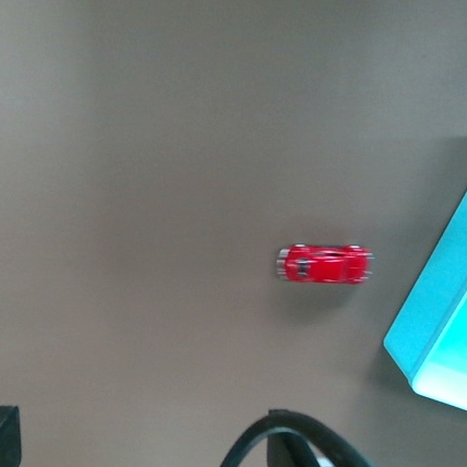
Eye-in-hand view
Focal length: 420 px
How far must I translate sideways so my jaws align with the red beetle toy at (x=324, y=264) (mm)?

right 188 mm

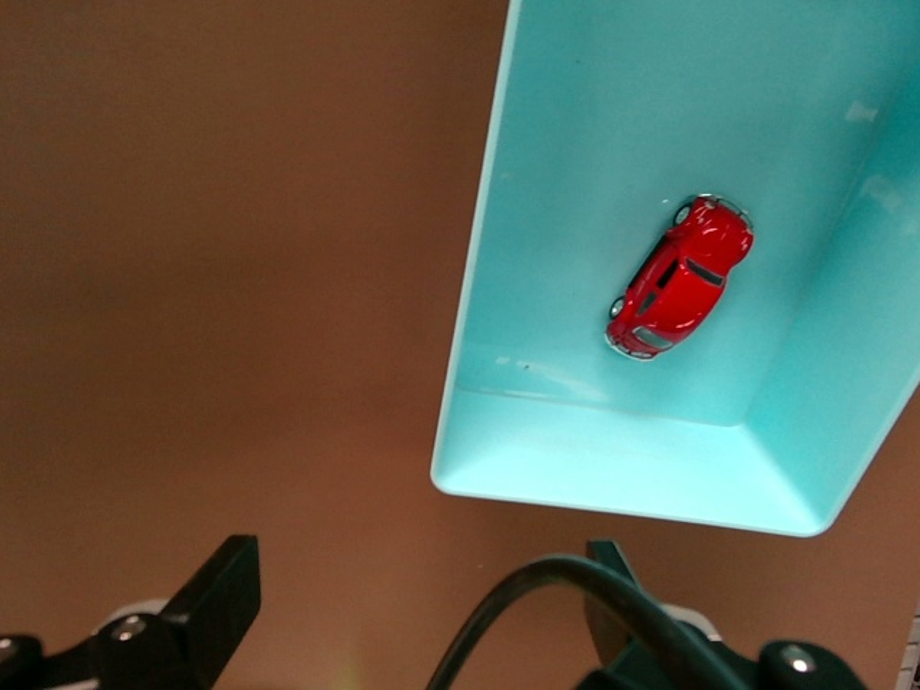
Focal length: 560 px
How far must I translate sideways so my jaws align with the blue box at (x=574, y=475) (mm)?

right 80 mm

